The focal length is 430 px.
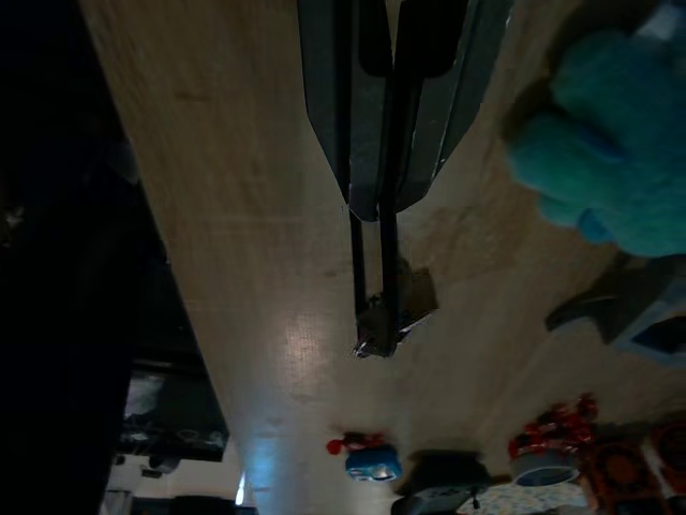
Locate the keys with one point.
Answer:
(383, 314)

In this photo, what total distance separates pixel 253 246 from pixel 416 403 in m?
0.27

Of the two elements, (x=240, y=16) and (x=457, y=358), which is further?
(x=457, y=358)

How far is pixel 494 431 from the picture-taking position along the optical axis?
19.48 inches

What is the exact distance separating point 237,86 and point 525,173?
129mm

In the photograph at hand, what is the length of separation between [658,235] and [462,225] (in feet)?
0.31

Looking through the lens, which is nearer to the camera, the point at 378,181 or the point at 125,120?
the point at 378,181

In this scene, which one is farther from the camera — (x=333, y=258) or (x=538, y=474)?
(x=538, y=474)

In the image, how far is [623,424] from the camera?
47.5 centimetres

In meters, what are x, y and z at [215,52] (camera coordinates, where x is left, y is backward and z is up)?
(0.051, -0.169, 0.085)

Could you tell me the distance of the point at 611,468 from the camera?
48.6cm

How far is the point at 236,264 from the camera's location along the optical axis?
0.27 meters

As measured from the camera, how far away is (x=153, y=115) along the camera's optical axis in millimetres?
190

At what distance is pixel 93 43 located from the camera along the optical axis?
0.17 meters

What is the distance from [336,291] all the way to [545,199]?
144 millimetres

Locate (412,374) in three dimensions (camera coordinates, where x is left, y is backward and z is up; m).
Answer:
(-0.063, -0.390, -0.101)

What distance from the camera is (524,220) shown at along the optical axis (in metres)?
0.24

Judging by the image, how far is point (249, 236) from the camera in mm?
250
